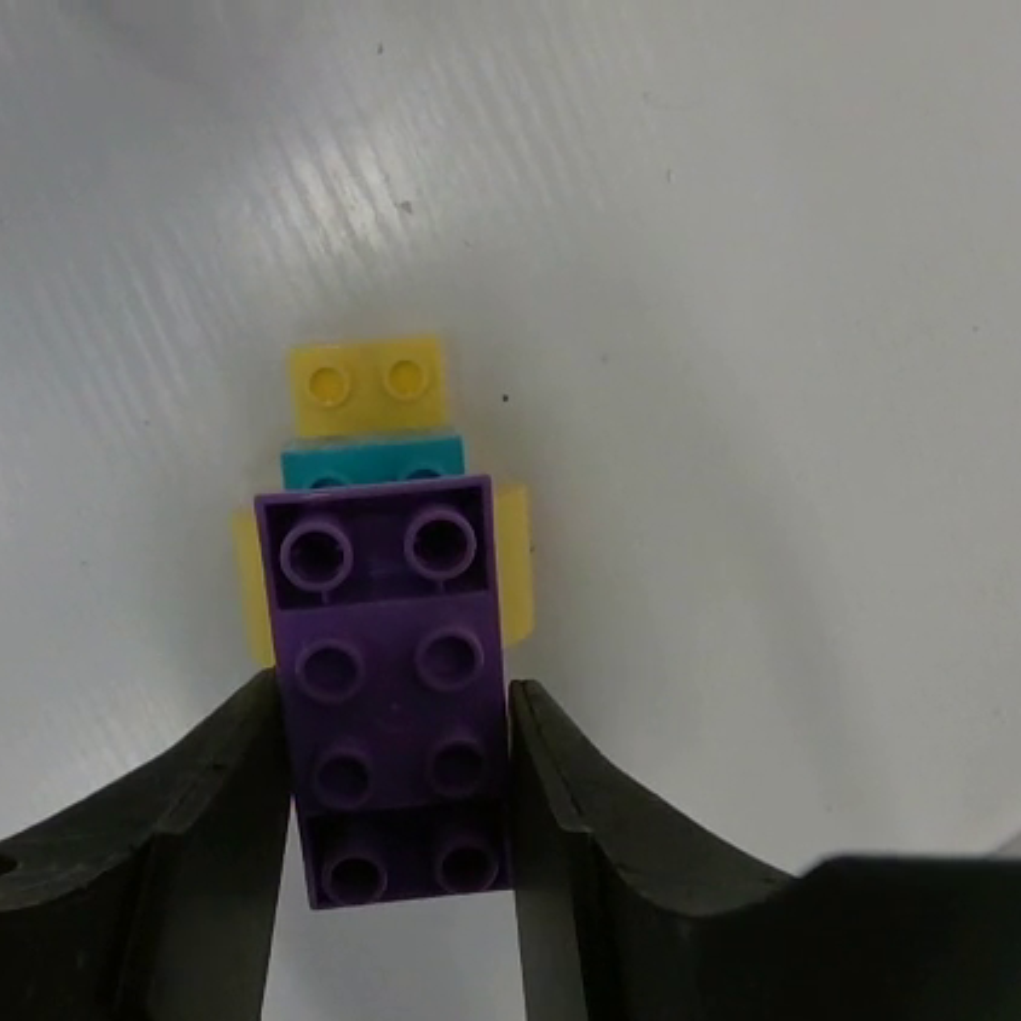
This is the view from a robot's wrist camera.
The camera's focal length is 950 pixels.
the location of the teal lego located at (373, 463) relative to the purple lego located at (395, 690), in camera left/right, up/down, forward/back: 0.5 cm left, 3.5 cm up and 3.2 cm forward
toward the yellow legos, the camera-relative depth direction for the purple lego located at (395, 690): farther
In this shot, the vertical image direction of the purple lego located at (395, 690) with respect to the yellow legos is down.
